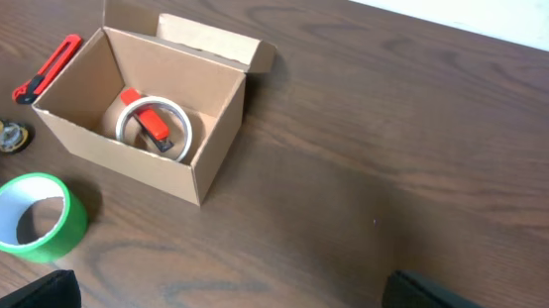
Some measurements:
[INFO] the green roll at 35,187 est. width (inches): 4
